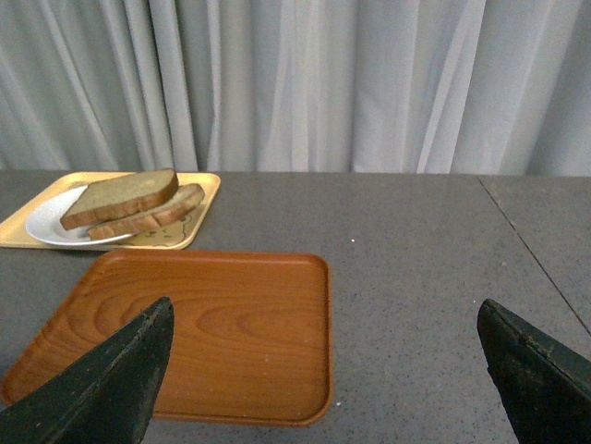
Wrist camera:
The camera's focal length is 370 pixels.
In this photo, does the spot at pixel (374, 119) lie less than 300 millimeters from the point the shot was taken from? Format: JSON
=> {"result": false}
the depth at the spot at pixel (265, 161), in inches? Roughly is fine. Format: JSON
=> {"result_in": 28}
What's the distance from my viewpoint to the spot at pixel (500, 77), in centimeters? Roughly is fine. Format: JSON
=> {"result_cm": 58}
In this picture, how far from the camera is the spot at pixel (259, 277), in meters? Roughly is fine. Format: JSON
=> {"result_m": 0.47}
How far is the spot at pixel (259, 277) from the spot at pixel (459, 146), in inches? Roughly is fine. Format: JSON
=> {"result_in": 17}
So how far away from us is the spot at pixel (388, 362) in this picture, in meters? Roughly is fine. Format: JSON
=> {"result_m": 0.36}
